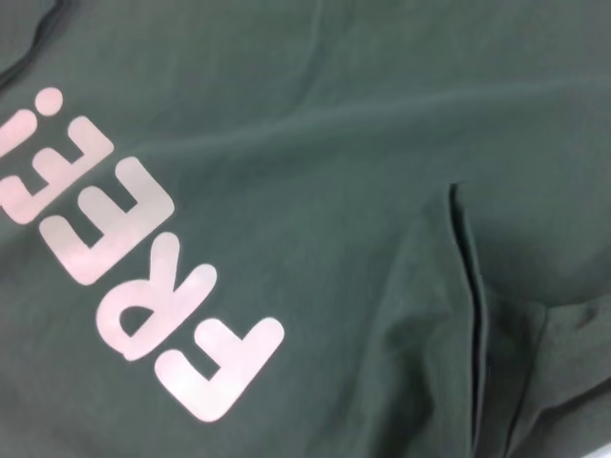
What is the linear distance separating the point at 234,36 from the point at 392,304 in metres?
0.146

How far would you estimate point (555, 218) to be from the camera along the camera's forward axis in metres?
0.222

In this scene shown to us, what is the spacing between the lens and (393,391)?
0.212 metres

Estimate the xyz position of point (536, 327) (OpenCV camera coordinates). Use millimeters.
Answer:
(81, 35, 211)

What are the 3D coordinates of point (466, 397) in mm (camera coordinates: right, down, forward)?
(55, 59, 208)

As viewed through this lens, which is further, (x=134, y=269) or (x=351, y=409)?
(x=134, y=269)

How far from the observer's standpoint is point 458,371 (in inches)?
8.30

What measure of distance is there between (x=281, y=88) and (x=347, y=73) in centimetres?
3.0

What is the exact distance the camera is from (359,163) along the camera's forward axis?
0.242 m

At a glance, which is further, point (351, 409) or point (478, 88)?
point (478, 88)

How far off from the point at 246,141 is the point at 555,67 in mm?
133

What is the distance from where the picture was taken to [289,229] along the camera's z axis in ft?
0.783

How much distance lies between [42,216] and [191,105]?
0.269 ft

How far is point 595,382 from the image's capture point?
0.203 metres

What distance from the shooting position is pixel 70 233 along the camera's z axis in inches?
9.98

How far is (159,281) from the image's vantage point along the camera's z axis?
0.241 meters

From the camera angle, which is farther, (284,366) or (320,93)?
(320,93)

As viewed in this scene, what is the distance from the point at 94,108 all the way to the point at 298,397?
6.42 inches

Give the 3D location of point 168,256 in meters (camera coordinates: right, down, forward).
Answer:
(-0.060, 0.011, 0.244)

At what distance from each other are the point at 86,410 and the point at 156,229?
77 millimetres

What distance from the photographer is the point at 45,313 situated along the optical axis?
24.4cm
